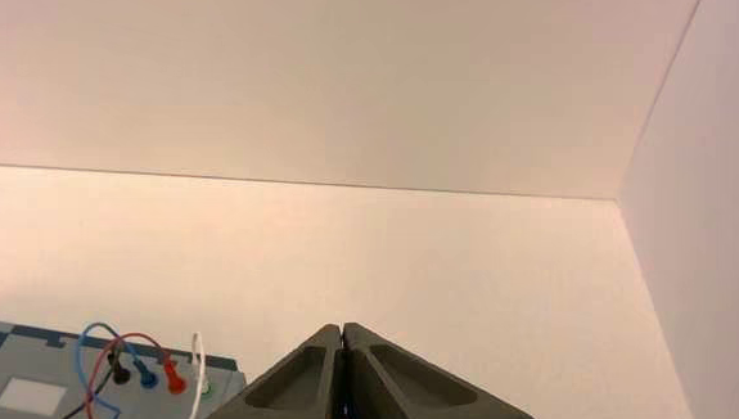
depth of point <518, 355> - 512mm
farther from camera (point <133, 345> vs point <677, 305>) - point <677, 305>
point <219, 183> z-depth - 681mm
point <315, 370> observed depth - 105mm
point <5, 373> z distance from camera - 394mm
